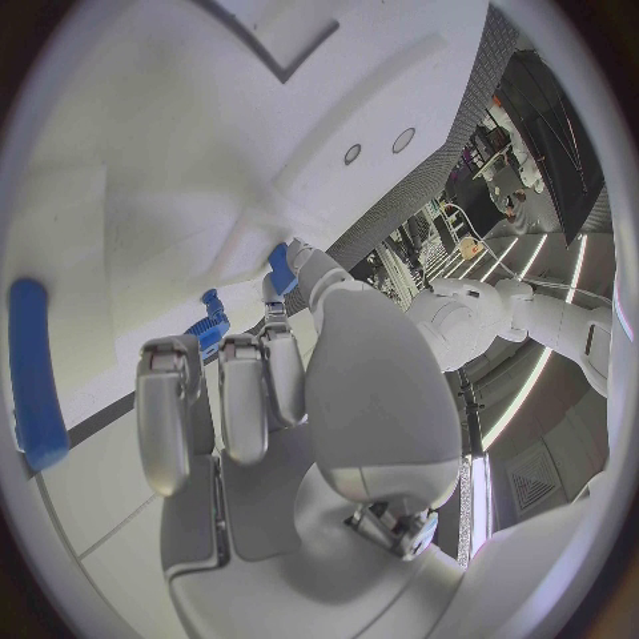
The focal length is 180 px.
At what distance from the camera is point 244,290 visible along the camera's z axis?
7.00 inches

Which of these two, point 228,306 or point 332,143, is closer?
point 332,143

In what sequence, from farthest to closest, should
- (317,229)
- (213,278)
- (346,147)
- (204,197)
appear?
1. (317,229)
2. (213,278)
3. (346,147)
4. (204,197)

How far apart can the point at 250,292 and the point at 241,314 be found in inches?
2.19

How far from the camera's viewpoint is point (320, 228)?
16.5 centimetres

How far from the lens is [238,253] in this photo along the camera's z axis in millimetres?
116

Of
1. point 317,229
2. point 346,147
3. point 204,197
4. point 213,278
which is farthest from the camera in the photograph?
point 317,229

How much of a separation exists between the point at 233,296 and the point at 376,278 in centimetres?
181.0

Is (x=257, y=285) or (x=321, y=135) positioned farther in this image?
(x=257, y=285)

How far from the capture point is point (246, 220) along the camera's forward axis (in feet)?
0.310

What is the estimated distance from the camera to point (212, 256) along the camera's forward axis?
9.9 centimetres

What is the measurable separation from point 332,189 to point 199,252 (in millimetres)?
96

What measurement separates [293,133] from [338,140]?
2.8cm

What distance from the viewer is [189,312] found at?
5.14 inches

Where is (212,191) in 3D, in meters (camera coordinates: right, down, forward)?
(-0.044, -0.045, 0.063)

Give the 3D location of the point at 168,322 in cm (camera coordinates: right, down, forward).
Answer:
(-11.5, 0.2, 11.6)

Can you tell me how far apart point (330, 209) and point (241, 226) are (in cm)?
8.2

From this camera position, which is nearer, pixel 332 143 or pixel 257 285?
pixel 332 143

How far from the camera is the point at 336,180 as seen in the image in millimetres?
110

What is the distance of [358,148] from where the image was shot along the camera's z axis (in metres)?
0.091

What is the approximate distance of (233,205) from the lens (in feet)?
0.258

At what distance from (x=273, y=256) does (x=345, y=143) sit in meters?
0.085

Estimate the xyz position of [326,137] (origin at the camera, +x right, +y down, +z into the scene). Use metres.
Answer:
(0.007, -0.074, 0.073)
